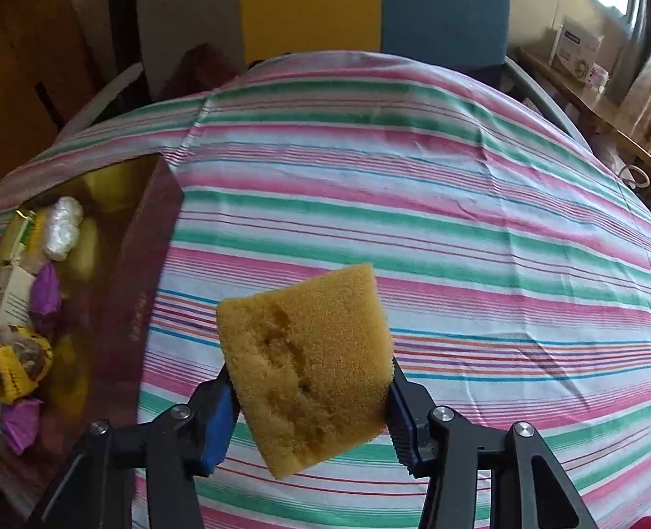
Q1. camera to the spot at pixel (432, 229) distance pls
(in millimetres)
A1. 236

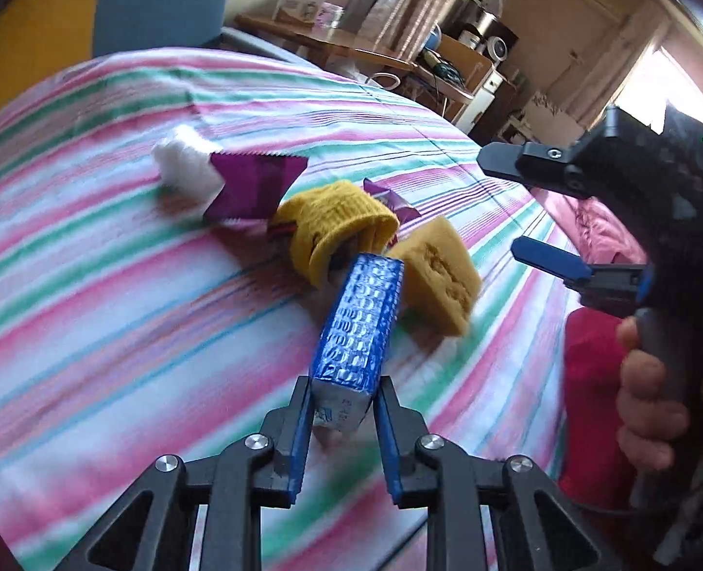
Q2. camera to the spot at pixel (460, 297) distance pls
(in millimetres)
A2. 197

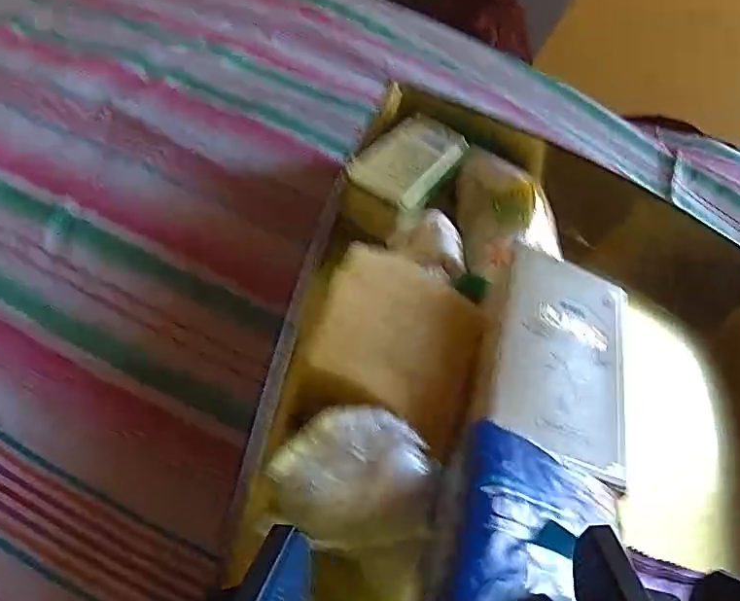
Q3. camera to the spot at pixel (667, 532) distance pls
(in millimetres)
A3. 228

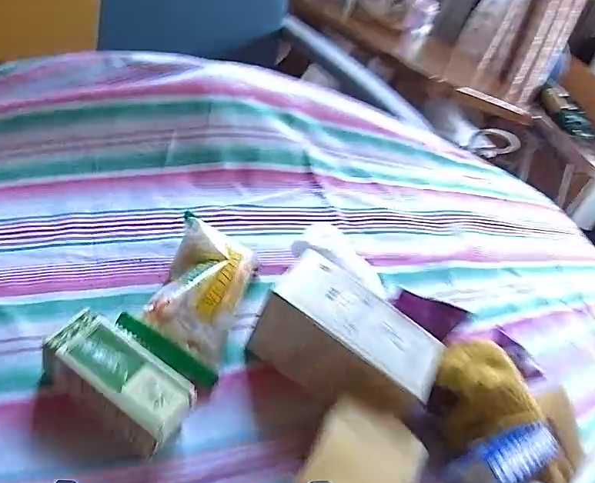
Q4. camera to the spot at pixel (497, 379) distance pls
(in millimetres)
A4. 259

